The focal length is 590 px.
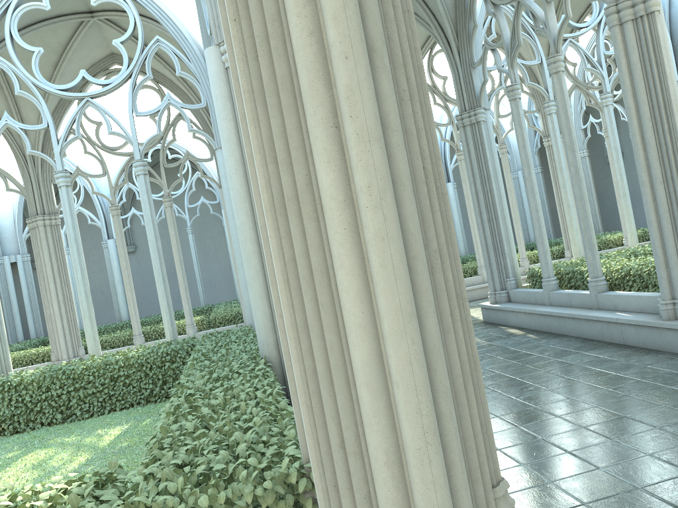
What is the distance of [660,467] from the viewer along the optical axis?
388cm

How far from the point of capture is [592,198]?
21.8m

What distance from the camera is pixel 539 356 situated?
7.72m

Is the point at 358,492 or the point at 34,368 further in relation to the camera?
the point at 34,368

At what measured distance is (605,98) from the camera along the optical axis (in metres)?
11.9

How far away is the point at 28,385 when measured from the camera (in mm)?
8734

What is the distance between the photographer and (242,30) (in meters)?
2.11

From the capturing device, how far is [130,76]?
1022cm

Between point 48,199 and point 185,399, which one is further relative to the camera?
point 48,199

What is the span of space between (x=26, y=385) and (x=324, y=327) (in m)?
8.24

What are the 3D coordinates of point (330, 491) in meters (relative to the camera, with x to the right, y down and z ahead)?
(-0.03, 0.85, 2.09)

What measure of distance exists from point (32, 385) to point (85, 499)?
7033 mm

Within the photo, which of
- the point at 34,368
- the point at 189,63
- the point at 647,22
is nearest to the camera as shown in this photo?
the point at 647,22

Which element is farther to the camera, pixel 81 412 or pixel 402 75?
pixel 81 412

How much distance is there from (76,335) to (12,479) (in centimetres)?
841

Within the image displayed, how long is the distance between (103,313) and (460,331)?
87.2ft

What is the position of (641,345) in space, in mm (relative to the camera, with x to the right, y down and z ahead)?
(3711, 1123, 7194)

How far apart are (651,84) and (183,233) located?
23066mm

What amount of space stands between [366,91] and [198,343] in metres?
7.32

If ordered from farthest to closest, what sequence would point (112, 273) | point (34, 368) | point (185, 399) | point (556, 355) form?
point (112, 273) > point (34, 368) > point (556, 355) > point (185, 399)

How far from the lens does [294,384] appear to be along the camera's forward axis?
2.52 meters

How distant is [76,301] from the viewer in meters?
22.1

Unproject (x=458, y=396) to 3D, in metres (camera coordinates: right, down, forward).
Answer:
(0.43, 0.52, 2.12)
